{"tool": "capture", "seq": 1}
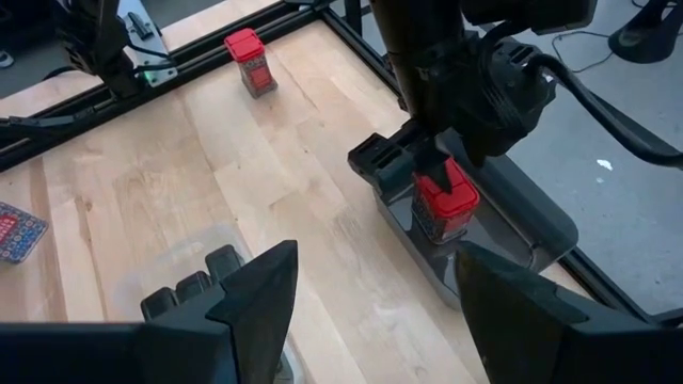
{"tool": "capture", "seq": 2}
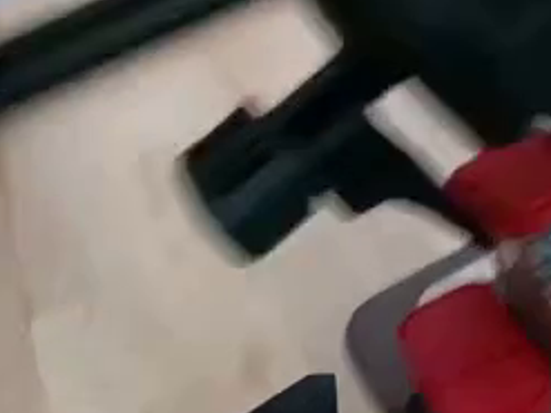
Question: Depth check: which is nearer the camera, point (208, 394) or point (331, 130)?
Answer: Point (331, 130).

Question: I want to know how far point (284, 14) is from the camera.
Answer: About 23.7 inches.

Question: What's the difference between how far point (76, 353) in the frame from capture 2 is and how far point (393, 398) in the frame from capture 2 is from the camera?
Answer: About 5.9 inches.

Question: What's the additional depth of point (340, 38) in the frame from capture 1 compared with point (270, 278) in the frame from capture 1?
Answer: About 21.4 inches.

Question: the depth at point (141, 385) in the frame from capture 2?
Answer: About 16.5 inches.

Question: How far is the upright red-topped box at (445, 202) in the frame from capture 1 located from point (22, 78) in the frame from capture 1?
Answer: About 107.8 inches.

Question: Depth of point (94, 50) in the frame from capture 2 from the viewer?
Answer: About 24.4 inches.

